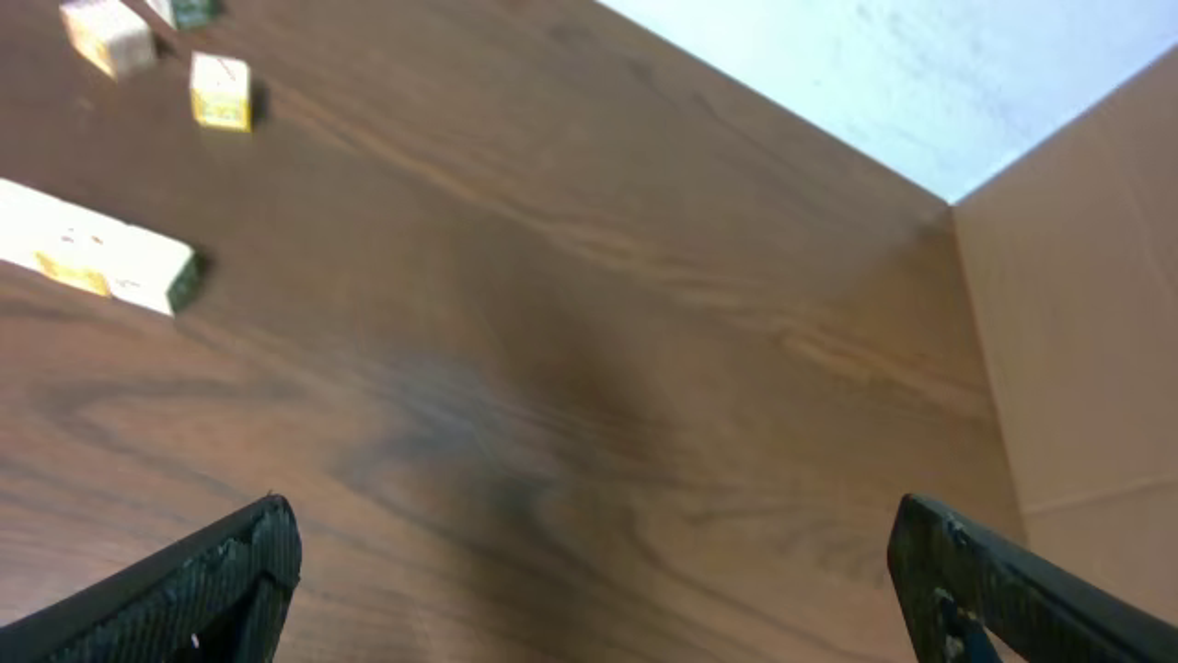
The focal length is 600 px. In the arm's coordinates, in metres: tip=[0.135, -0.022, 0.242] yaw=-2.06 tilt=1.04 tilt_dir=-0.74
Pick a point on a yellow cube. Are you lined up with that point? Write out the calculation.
Yellow cube: pixel (218, 72)
Going straight down, the gripper lands at: (378, 651)
Gap right in the picture ≈ -0.162 m
Gap up in the picture ≈ 0.315 m
Picture right, in the arm's axes = (cos(yaw), sin(yaw)) = (cos(-2.06), sin(-2.06)) = (-0.470, -0.883)
Picture up, in the arm's axes = (-sin(yaw), cos(yaw)) = (0.883, -0.470)
Move = gap right × picture right + gap up × picture up = -0.162 × (-0.470, -0.883) + 0.315 × (0.883, -0.470) = (0.354, -0.005) m
New position = tip + move = (0.135, -0.022) + (0.354, -0.005) = (0.489, -0.027) m
Length of the move = √(0.354² + (-0.005)²) = 0.354 m
Lined up (within 0.02 m)? 0.354 ≥ 0.02, so no
